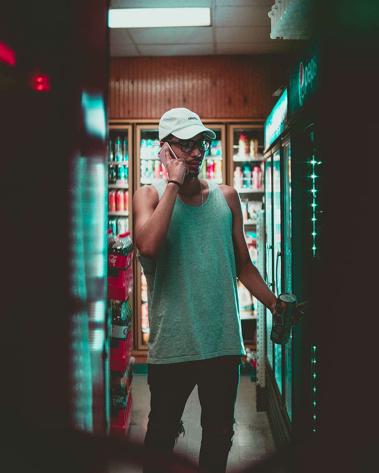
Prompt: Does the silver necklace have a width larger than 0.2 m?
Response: No.

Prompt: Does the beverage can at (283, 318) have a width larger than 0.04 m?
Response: Yes.

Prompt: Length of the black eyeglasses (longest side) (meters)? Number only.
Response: 0.13

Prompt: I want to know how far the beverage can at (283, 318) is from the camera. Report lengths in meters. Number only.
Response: 2.00

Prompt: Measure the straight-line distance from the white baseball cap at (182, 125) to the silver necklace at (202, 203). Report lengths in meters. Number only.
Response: 0.25

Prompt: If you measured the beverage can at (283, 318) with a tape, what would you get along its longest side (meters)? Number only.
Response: 0.16

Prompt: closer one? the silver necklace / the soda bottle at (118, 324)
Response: silver necklace

